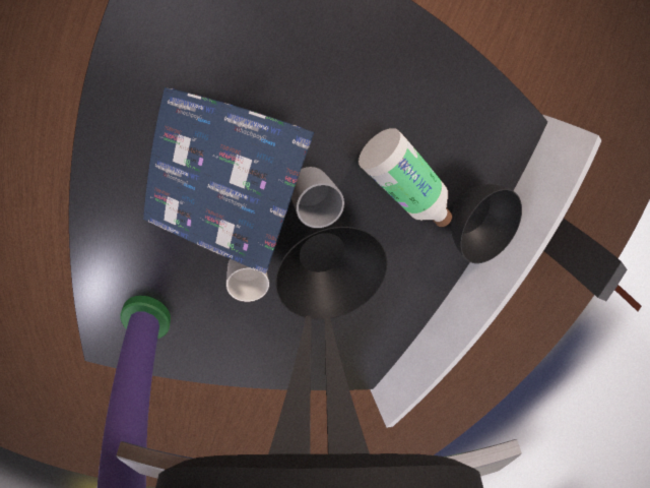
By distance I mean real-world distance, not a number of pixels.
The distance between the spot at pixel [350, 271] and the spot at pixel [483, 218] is 28.4 cm.
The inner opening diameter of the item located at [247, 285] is 5.8 cm.
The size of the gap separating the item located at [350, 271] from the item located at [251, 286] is 1.5 cm.
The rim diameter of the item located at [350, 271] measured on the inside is 16.2 cm.
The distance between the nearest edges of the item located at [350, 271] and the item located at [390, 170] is 6.0 cm.
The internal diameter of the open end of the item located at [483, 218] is 14.1 cm.
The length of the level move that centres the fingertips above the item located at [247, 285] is 18.9 cm.
